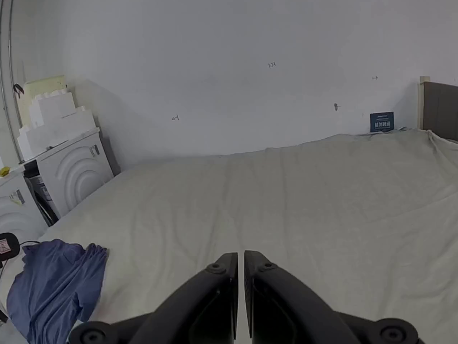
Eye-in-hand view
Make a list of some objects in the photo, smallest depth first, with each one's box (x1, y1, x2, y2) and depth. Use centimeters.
1. white foam block: [61, 109, 96, 139]; 105.0 cm
2. dark blue box: [370, 112, 394, 132]; 107.7 cm

